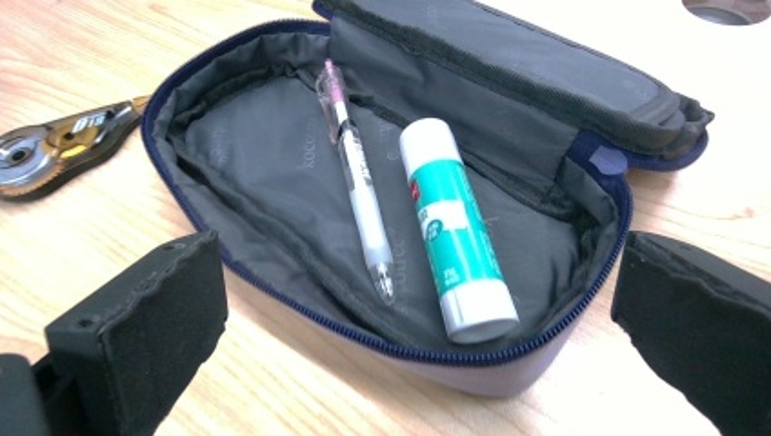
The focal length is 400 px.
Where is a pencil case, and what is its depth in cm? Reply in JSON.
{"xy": [560, 118], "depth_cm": 15.6}
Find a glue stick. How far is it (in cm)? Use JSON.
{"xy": [480, 317], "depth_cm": 12.8}
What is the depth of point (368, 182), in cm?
17.9
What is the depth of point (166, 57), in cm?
28.0
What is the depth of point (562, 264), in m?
0.16
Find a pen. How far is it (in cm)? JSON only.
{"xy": [330, 86], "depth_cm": 21.1}
